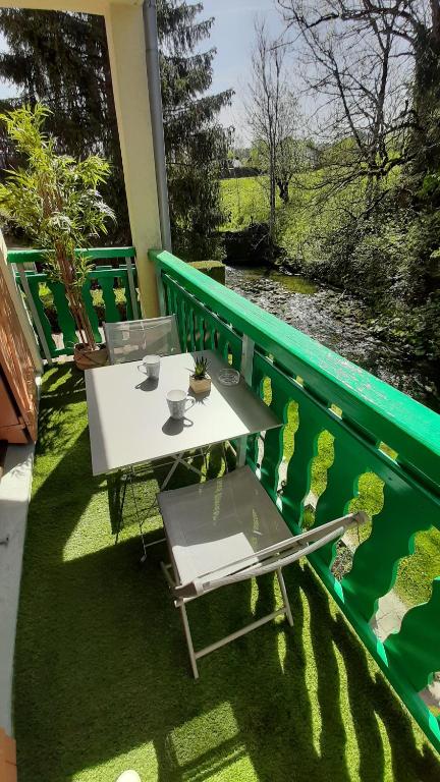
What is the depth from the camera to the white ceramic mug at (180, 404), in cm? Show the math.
Edges: (177, 388), (177, 420)
Physical span across the view ≈ 15.8 cm
Span in the image = 420 − 388 = 32 px
Focal length ≈ 350 px
Distance from the camera = focal length × physical span / span in the image = 350 × 15.8 / 32 = 172.8 cm
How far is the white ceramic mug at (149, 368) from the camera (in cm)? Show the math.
Edges: (152, 355), (152, 380)
Physical span across the view ≈ 15.1 cm
Span in the image = 380 − 355 = 25 px
Distance from the camera = focal length × physical span / span in the image = 350 × 15.1 / 25 = 211.4 cm
